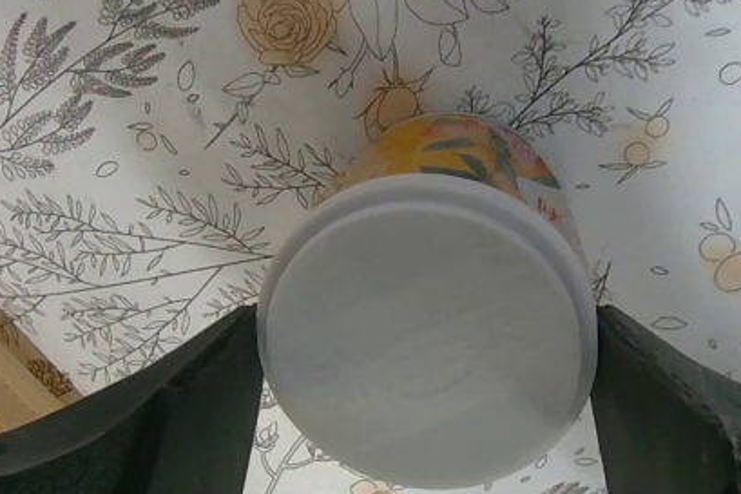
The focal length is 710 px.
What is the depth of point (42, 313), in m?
0.232
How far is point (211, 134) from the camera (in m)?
0.205
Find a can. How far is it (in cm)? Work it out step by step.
Position in the image: (430, 313)
Edge pixels: (261, 358), (583, 258)
Span in the image = √((583 - 261)² + (358 - 258)²) = 337 px
Physical span ≈ 6.4 cm
Distance = focal length · physical span / span in the image = 710 · 6.4 / 337 = 13.5 cm
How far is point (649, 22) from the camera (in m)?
0.183
